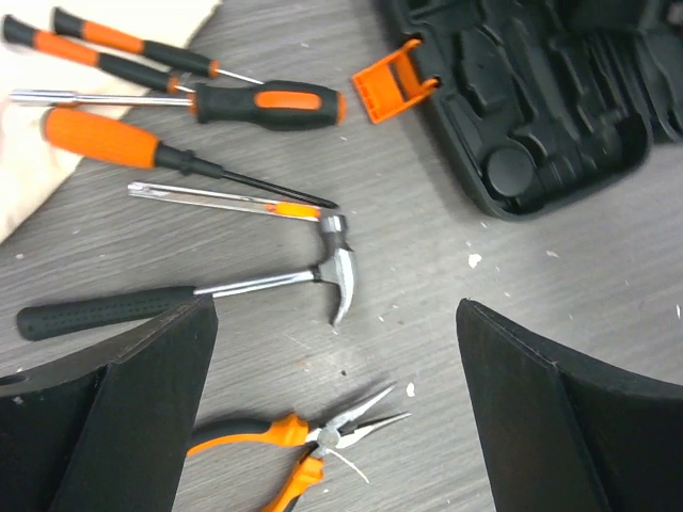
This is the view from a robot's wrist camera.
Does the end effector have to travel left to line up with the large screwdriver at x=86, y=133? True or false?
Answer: True.
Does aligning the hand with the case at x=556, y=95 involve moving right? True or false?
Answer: True.
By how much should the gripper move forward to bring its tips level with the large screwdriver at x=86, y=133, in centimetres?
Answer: 13.2 centimetres.
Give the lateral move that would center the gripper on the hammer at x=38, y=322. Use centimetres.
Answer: 18.2 centimetres to the left.
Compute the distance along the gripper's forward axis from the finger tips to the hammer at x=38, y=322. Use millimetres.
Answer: 46 millimetres.
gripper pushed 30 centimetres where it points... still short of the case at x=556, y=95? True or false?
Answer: False.
